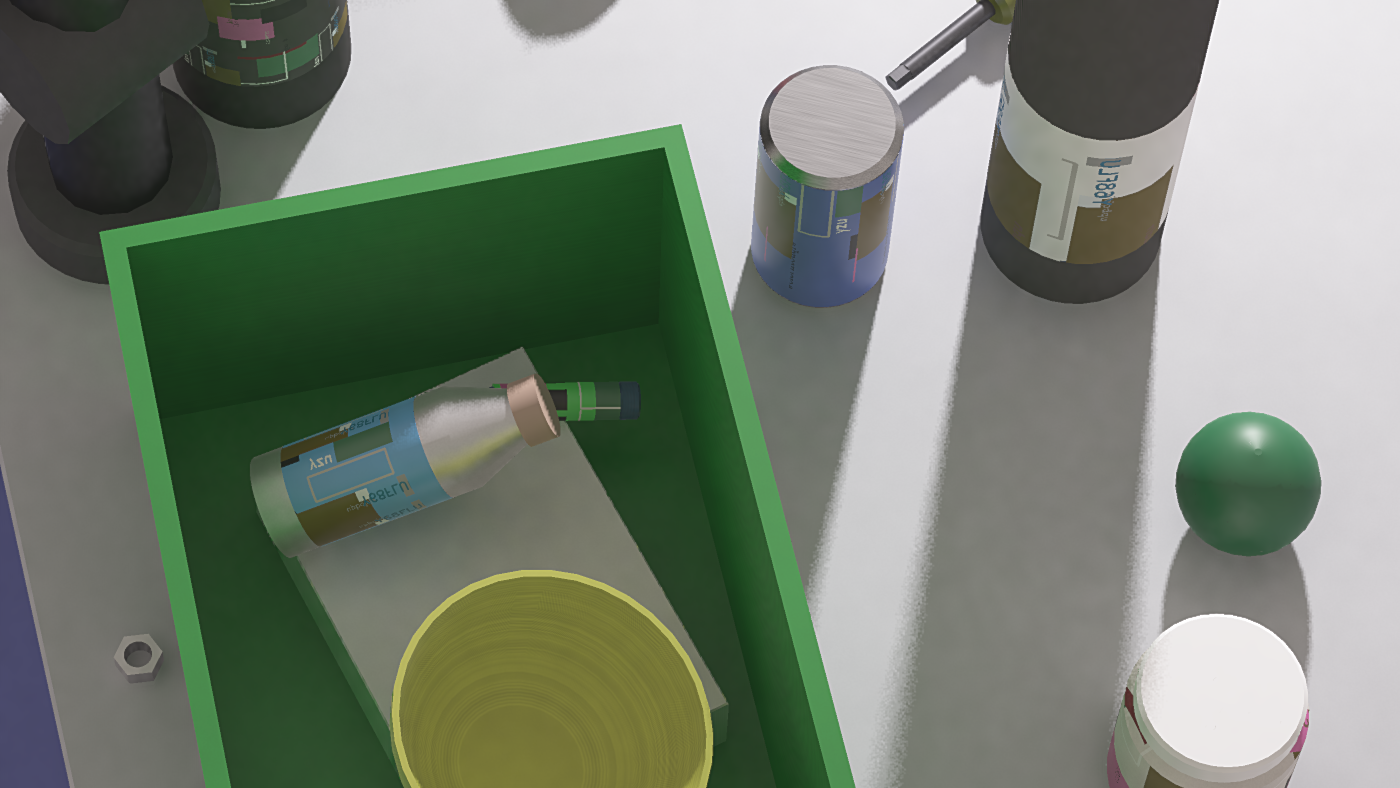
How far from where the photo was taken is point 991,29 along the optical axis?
217.4cm

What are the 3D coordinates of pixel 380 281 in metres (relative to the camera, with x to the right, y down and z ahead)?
(-0.145, -0.051, 1.993)

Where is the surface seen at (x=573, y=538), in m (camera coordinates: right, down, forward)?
(-0.057, 0.065, 1.991)

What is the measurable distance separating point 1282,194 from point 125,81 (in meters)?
0.568

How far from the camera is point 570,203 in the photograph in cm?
196.9

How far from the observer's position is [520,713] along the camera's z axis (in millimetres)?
1893

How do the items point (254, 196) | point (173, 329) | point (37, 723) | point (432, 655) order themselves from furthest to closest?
1. point (37, 723)
2. point (254, 196)
3. point (173, 329)
4. point (432, 655)

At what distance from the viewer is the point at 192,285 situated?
6.419ft

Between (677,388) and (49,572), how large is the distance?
0.997 feet

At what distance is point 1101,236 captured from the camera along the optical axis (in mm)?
2047

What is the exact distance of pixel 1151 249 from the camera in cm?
209.3

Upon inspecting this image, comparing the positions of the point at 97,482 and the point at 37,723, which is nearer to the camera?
the point at 97,482

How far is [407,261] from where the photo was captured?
6.502ft

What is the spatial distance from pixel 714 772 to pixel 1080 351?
27.9 cm

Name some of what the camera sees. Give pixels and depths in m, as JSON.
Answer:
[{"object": "nut", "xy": [134, 646], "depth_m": 2.007}, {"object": "can", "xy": [826, 185], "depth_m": 1.994}]

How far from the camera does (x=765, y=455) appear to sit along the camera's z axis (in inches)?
73.83

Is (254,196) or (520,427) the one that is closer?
(520,427)

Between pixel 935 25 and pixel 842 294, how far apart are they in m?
0.168
